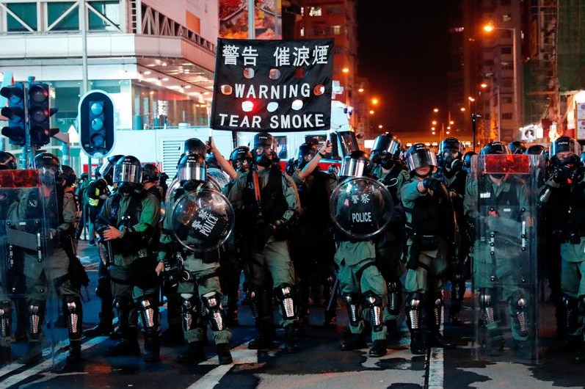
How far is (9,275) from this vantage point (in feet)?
27.4

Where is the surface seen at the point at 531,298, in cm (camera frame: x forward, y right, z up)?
(764, 213, -92)

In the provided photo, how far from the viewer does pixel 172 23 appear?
4331 cm

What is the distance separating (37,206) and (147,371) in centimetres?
192

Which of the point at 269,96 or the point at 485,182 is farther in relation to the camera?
the point at 269,96

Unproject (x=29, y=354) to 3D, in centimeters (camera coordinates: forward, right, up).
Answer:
(836, -255, -156)

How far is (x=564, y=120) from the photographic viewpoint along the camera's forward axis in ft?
130

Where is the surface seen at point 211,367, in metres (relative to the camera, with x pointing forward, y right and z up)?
(8.00, -0.75, -1.61)

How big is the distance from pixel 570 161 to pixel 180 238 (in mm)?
3738

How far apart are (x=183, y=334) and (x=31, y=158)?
470 cm

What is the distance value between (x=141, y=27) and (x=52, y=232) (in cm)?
3036

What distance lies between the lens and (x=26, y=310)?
8352mm

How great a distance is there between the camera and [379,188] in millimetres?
8547

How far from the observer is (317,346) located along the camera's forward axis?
8.83 meters

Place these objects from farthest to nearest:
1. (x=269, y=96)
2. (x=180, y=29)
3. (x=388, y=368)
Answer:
(x=180, y=29)
(x=269, y=96)
(x=388, y=368)

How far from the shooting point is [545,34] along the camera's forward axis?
5850cm

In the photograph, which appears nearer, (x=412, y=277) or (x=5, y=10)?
(x=412, y=277)

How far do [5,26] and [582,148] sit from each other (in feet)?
83.8

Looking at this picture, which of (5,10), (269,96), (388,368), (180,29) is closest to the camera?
(388,368)

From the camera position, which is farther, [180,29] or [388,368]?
[180,29]

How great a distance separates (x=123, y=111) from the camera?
35875 mm

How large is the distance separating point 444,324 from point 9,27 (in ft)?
103

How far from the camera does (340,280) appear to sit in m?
8.53
